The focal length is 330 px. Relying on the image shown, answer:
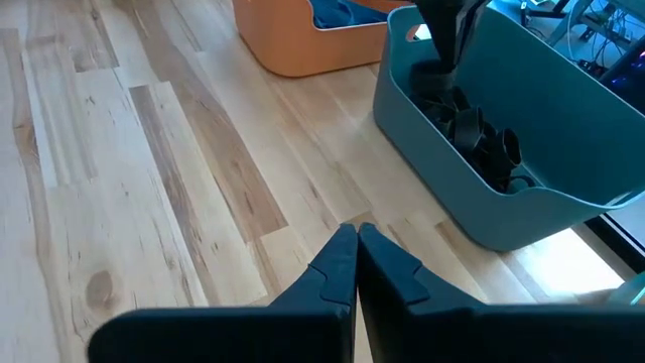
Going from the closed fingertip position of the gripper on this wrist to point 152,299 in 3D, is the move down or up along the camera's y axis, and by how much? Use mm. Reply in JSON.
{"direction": "down", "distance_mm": 70}

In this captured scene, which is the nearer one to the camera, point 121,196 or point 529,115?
point 121,196

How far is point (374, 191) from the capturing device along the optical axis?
0.349m

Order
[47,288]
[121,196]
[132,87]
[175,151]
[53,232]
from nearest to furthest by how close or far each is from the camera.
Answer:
[47,288]
[53,232]
[121,196]
[175,151]
[132,87]

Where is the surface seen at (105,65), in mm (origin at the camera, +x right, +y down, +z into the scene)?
(-259, -136, 377)

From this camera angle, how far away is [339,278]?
0.068m

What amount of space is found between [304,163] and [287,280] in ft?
0.421

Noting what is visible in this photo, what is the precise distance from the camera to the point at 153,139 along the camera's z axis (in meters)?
0.329

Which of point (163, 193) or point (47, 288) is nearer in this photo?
point (47, 288)

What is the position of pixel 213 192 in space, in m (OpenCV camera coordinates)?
(-0.109, 0.009, 0.308)

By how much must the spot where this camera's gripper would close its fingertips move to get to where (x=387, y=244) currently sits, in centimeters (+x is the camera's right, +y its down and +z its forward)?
(0.5, -0.2, -2.2)

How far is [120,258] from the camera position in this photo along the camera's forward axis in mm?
256

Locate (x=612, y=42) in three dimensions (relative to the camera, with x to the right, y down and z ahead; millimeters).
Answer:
(2342, -1149, 2680)

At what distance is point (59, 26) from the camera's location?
399 mm

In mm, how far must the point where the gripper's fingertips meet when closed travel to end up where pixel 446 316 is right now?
66

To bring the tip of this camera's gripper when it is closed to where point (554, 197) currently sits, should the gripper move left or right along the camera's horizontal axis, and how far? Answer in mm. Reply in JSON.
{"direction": "right", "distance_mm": 153}

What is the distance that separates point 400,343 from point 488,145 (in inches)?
13.24

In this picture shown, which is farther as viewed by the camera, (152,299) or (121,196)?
(121,196)

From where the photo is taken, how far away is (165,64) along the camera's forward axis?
0.398 metres

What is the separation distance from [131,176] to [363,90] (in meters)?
0.298

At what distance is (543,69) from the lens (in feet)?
1.237

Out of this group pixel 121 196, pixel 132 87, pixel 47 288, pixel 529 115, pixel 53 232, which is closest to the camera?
pixel 47 288

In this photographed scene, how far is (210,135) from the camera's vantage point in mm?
347

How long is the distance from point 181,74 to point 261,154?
155 mm

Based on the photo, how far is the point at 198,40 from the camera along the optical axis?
0.438m

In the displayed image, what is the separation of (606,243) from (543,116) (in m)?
0.162

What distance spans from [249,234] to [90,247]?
4.85 inches
